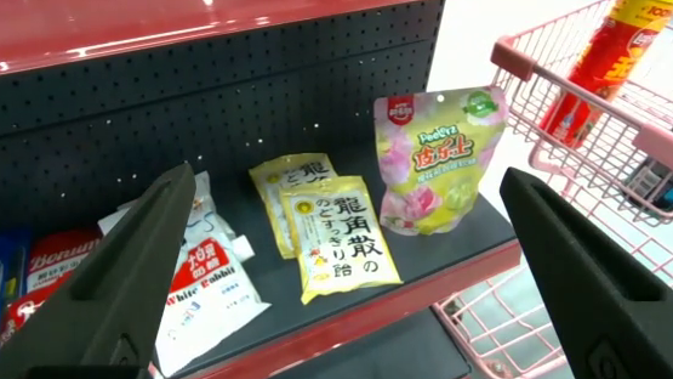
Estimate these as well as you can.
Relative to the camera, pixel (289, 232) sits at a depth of 22.0 in.
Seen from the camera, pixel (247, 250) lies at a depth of 20.8 in.
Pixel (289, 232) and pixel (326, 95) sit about 9.3 in from each other.
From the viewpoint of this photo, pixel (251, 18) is 7.4 in away.
